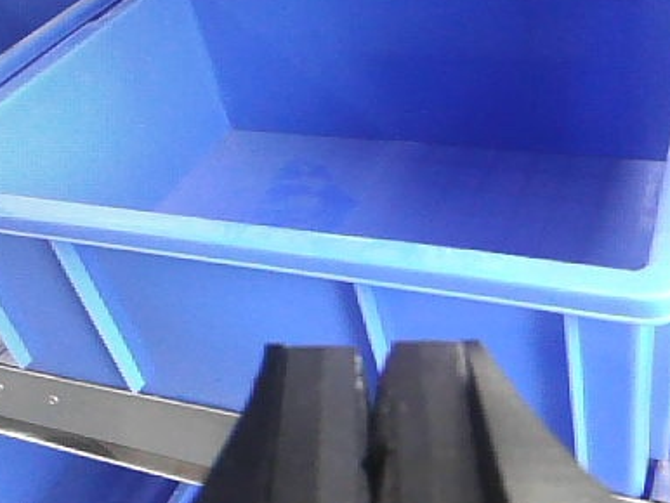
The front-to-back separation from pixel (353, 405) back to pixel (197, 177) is 661 mm.
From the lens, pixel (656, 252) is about 355 mm away.
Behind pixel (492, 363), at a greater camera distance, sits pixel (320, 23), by 587 mm.
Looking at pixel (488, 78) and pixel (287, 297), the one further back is pixel (488, 78).
